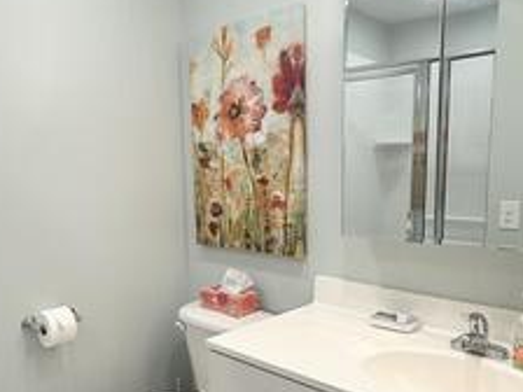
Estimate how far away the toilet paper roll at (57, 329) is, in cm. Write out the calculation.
Endpoints: (57, 306), (57, 347)
True size ~ 15.1 cm
Size in the image = 347 - 306 = 41 px
Focal length ~ 500 px
Distance from the camera = focal length * true size / size in the image = 500 * 15.1 / 41 = 184.1 cm
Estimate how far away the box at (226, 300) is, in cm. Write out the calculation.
Endpoints: (200, 301), (261, 303)
True size ~ 25.3 cm
Size in the image = sqrt((261 - 200)**2 + (303 - 301)**2) = 61 px
Distance from the camera = focal length * true size / size in the image = 500 * 25.3 / 61 = 207.4 cm
